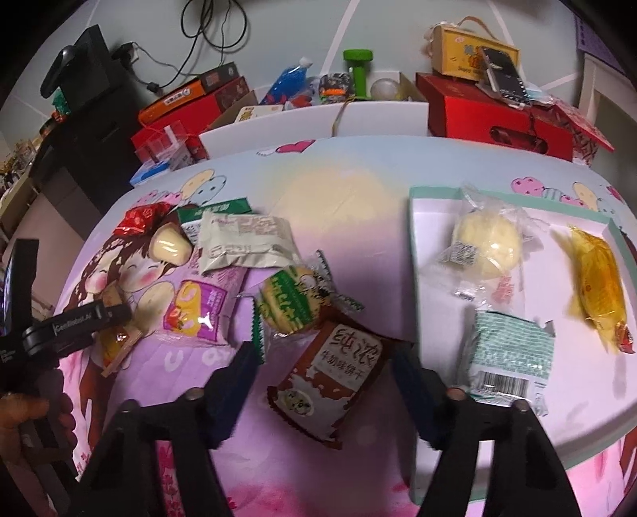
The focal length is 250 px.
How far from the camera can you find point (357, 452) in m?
0.121

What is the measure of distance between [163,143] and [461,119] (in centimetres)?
68.1

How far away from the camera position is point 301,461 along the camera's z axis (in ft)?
0.403

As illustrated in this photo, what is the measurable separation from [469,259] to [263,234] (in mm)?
152

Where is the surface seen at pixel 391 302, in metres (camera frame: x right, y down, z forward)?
(0.050, 0.016, 0.172)

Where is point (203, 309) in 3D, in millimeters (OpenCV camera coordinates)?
(-85, 20, 159)

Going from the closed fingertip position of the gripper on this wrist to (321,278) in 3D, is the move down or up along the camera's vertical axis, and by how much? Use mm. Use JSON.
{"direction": "up", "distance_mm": 38}

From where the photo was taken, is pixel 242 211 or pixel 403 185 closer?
pixel 242 211

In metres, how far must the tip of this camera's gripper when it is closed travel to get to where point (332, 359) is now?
0.011

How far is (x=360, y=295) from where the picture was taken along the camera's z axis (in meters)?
0.179

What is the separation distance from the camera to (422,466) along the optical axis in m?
0.108

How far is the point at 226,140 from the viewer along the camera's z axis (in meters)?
0.373

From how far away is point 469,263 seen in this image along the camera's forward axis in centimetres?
14.1

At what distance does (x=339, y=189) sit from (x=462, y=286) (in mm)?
160

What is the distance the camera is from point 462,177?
9.19 inches

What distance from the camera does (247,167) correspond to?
309mm

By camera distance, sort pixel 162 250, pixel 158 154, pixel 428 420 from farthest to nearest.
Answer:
pixel 158 154
pixel 162 250
pixel 428 420

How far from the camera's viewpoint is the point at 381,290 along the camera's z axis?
0.178 meters

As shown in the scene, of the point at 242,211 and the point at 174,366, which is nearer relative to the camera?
the point at 174,366

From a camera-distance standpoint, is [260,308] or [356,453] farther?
[260,308]

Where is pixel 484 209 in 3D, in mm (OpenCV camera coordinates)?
(120, -53, 147)

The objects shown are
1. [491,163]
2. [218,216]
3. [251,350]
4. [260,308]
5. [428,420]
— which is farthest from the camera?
[491,163]

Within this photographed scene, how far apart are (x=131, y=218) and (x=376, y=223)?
31.0cm

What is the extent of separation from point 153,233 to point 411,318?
0.325 meters

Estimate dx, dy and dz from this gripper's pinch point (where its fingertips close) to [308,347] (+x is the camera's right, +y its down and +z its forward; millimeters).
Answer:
(-9, 4, 13)

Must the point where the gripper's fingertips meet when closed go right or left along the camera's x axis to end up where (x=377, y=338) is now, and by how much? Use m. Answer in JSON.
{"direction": "right", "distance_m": 0.030}

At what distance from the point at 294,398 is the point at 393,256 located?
0.131 m
